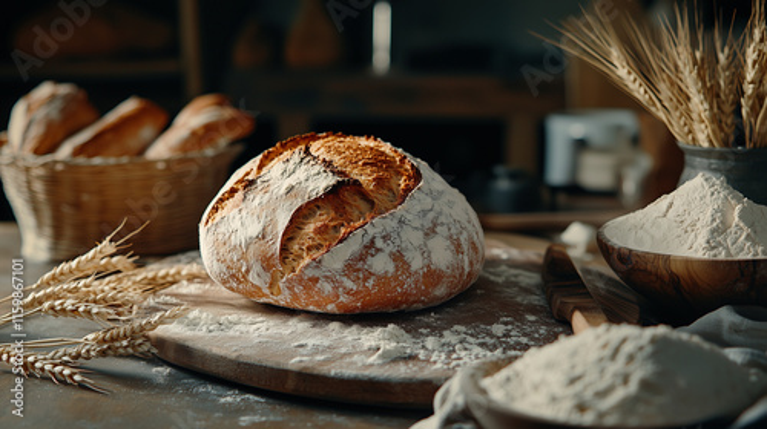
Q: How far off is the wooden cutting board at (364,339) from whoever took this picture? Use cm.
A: Approx. 90.2 cm.
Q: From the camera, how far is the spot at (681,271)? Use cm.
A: Approx. 87.4 cm.
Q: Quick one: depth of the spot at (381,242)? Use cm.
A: Approx. 94.0 cm.
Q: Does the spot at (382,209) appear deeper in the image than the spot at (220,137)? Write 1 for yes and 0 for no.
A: 0
